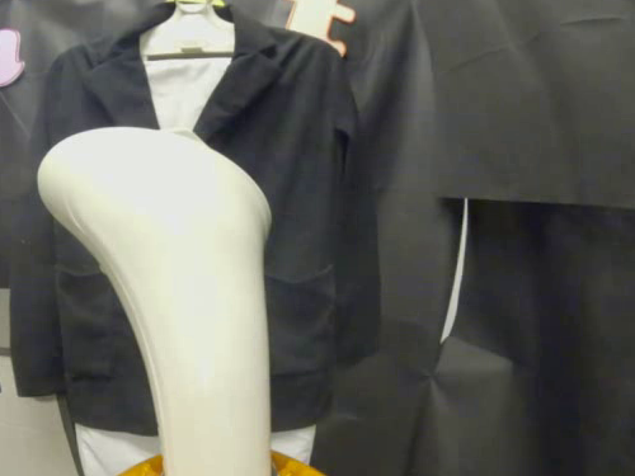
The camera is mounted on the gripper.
- Distance (the spot at x=38, y=26, the spot at x=531, y=259) (mm): 1379
- camera range to the spot at x=531, y=259 (mm): 810
- estimated 3D distance, the spot at x=161, y=60 to the spot at x=67, y=324 (mm): 419
